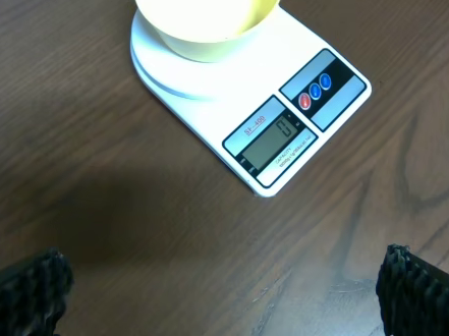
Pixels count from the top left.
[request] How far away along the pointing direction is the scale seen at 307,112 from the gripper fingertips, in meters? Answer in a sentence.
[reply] The scale seen at 307,112 lies ahead of the gripper tips, along the gripper axis, by 0.209 m.
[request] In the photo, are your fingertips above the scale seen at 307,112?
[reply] No.
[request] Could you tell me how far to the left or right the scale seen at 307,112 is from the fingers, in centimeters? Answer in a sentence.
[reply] To line the gripper up with the scale seen at 307,112, it needs to move 7.2 cm right.
